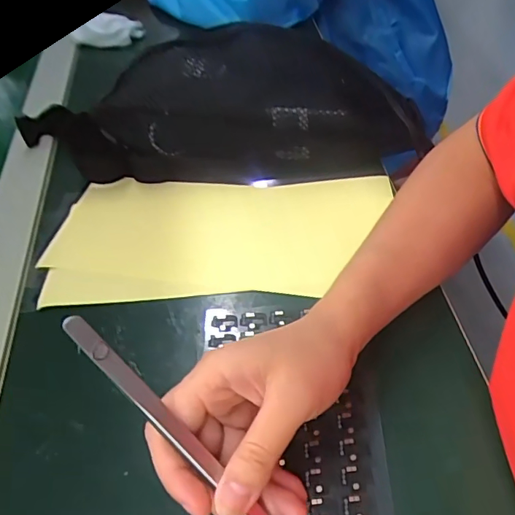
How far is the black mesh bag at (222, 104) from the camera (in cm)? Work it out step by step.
Edge pixels: (15, 123), (421, 123)
Actual span ≈ 36.4 cm
Apparent span = 421 − 15 = 406 px
Focal length ≈ 500 px
Distance = focal length × actual span ÷ apparent span = 500 × 36.4 ÷ 406 = 44.8 cm
